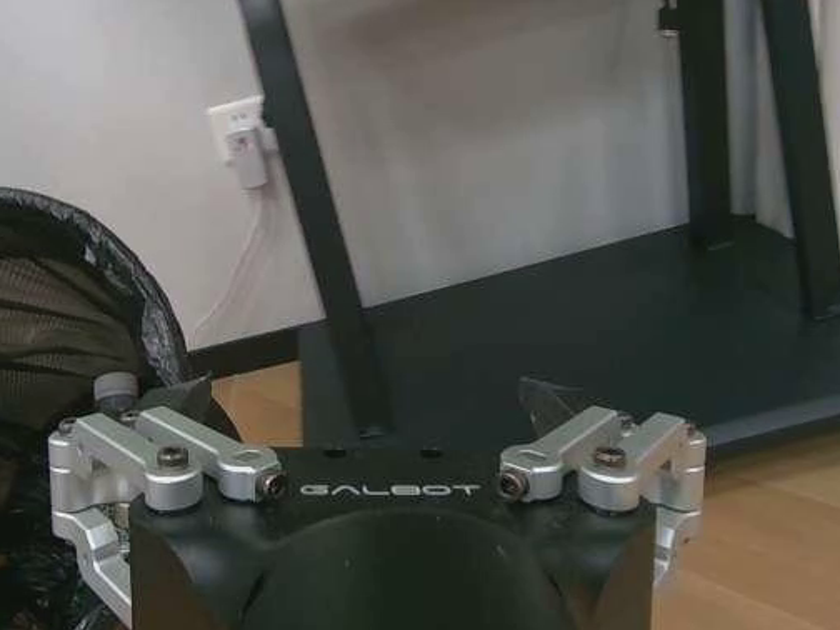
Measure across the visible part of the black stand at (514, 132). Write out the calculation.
Actual size ≈ 55.3 cm
Edges: (287, 173), (817, 79)
Size in the image = sqrt((817 - 287)^2 + (173 - 79)^2) = 538 px
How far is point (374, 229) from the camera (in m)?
1.007
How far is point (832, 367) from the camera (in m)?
0.652
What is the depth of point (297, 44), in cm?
89.6
